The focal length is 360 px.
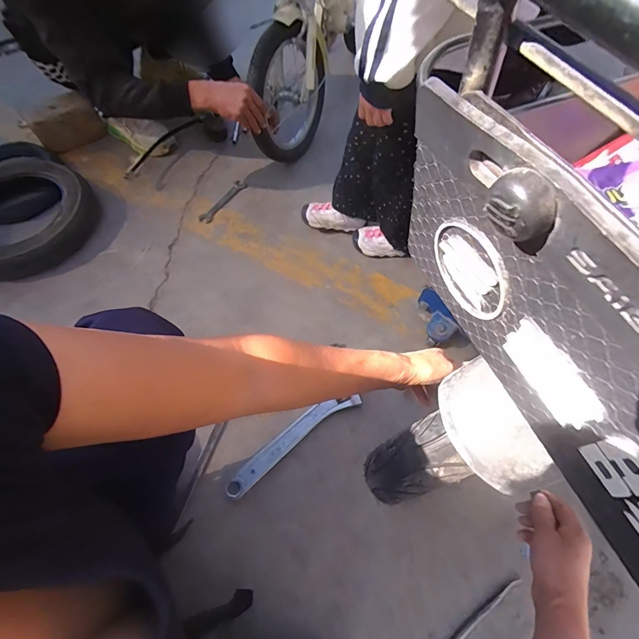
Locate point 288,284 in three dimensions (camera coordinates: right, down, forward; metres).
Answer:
(-0.074, -0.086, 0.872)

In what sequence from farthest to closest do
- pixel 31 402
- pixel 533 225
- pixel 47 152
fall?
pixel 47 152, pixel 31 402, pixel 533 225

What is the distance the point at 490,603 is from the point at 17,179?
1.330 metres

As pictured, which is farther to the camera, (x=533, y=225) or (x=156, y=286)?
(x=156, y=286)

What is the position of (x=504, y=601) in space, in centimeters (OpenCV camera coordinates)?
(29.4, 44.8, 57.2)

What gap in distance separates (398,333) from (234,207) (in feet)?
1.852

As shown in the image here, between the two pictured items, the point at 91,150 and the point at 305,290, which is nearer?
the point at 305,290

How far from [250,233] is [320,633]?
0.838 metres

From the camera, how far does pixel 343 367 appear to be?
0.436m

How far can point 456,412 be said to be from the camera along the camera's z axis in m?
0.332

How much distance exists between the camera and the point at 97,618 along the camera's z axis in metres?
0.236

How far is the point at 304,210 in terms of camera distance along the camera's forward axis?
3.156 ft

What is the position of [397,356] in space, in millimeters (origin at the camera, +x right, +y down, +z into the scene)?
(103, 49, 479)

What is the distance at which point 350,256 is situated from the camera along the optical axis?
91.3 cm

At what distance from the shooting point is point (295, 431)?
705mm

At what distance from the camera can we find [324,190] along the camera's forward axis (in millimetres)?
997

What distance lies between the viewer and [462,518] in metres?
0.611

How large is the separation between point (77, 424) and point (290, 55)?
1037 mm

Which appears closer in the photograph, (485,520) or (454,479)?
(454,479)

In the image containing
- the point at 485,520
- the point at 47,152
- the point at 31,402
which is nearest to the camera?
the point at 31,402

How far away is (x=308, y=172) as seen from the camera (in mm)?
1118

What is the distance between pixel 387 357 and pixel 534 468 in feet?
0.695

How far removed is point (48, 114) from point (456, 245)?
127.5 cm
